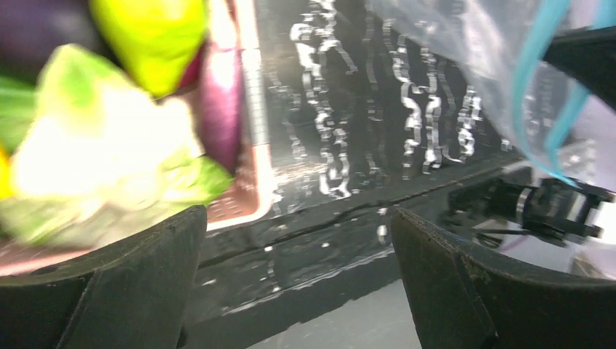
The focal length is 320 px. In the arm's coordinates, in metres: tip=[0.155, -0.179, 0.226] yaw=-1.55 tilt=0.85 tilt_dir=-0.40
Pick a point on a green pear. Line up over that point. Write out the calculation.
Green pear: at (152, 36)
Where the gripper would land: (230, 178)
Error right in the picture ≈ -0.058 m
Error up in the picture ≈ 0.102 m
Picture right, in the arm's axes = (cos(yaw), sin(yaw)) = (cos(-1.55), sin(-1.55)) = (0.021, -1.000)
Picture up, in the arm's axes = (-sin(yaw), cos(yaw)) = (1.000, 0.021)
Move = error right * picture right + error up * picture up = -0.058 * (0.021, -1.000) + 0.102 * (1.000, 0.021) = (0.101, 0.060) m
Goal = tip + move = (0.155, -0.179) + (0.101, 0.060) = (0.256, -0.119) m
Distance to move = sqrt(0.101^2 + 0.060^2) = 0.117 m
Lined up before moving (within 0.02 m)? 0.117 >= 0.02, so no
